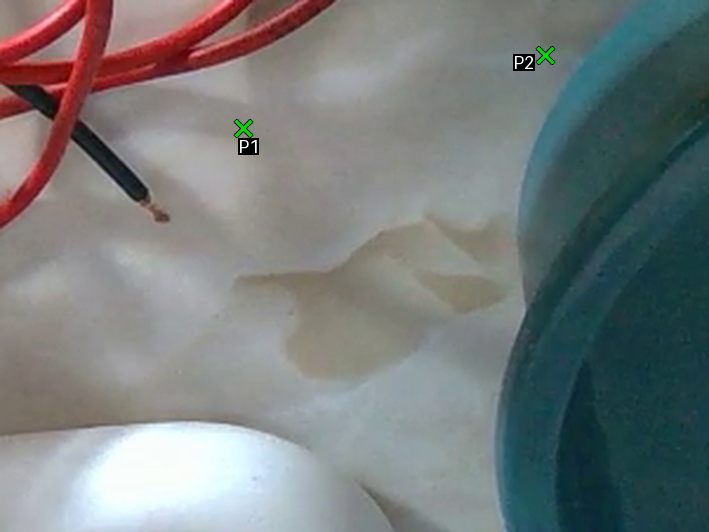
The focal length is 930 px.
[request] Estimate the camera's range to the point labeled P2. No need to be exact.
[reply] 142 mm
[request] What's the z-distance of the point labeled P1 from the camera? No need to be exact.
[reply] 148 mm
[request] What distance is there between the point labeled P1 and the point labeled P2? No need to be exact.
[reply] 48 mm
